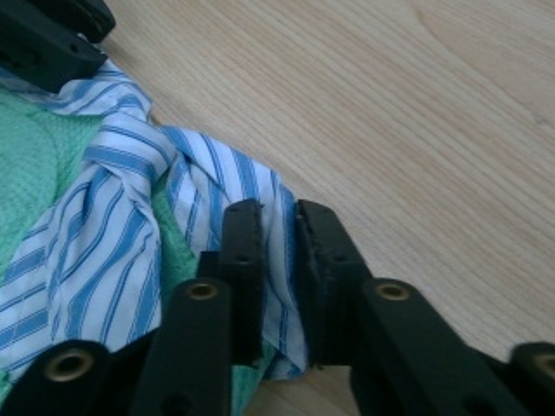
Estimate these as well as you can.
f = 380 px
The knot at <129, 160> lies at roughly 3 in from the camera.
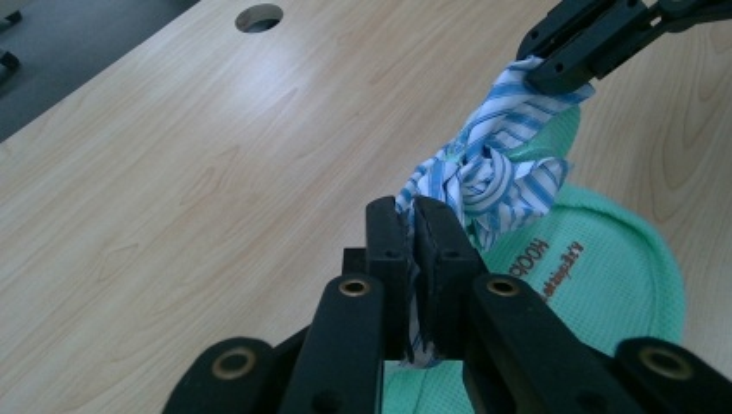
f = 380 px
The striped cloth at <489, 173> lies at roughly 5 in from the camera.
